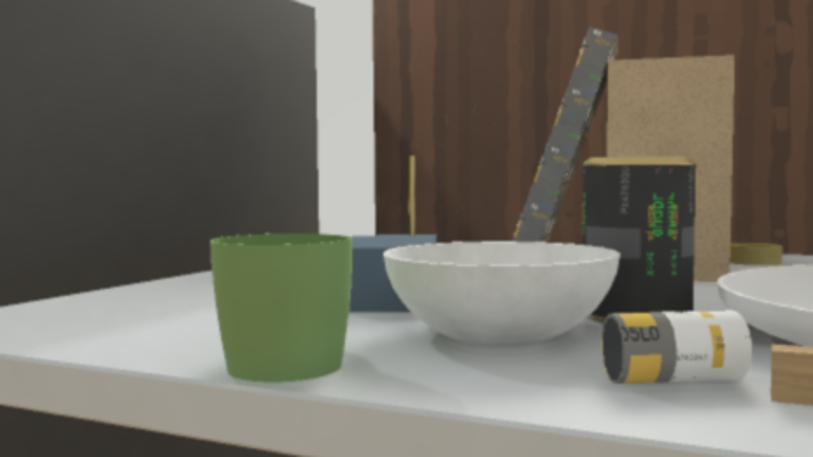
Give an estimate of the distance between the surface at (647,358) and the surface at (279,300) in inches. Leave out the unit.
6.8
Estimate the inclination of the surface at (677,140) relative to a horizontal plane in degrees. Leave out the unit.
90
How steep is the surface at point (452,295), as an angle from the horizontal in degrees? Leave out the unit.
67
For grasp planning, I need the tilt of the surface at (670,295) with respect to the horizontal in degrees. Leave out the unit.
90
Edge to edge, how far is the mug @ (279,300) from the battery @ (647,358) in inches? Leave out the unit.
5.1
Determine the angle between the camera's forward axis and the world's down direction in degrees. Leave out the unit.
86
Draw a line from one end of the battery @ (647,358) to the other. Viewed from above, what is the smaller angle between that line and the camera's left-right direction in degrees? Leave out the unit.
4
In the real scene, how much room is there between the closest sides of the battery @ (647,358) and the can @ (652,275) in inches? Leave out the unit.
4.2
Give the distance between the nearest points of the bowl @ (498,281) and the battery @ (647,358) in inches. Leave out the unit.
1.6
